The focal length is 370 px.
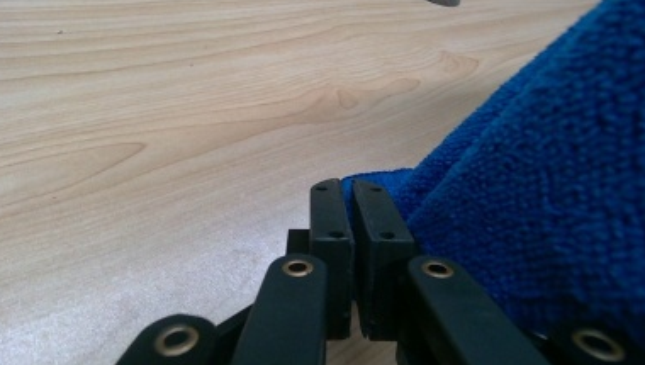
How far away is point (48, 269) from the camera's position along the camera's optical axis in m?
0.110

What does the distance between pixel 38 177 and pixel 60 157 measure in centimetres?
1.1

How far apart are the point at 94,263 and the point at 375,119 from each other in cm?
14.4

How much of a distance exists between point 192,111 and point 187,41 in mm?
53

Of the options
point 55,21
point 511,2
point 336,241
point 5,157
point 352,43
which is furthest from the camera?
point 511,2

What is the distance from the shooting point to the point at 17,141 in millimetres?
134

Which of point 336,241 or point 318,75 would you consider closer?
point 336,241

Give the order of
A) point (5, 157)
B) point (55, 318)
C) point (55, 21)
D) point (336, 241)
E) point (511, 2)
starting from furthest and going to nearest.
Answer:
point (511, 2) > point (55, 21) > point (5, 157) > point (55, 318) > point (336, 241)

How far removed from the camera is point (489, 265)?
0.281ft

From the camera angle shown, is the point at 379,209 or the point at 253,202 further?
the point at 253,202

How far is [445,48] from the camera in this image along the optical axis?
267mm

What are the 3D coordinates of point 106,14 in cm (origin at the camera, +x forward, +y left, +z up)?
(19.1, 11.4, 8.9)

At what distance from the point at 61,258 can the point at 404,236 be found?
0.107 meters

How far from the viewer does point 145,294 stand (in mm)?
114

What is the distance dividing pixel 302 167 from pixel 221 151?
36 mm

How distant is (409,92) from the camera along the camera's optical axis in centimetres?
22.3

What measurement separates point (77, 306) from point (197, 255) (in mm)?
38

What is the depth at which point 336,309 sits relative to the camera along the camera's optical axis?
8.0cm

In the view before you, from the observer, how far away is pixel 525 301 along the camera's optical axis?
3.09 inches

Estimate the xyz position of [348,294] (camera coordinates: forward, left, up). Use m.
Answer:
(0.080, -0.006, -0.024)

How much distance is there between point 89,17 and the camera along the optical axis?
0.185 meters

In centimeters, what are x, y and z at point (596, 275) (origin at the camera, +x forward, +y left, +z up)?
(6.6, -4.8, -1.7)
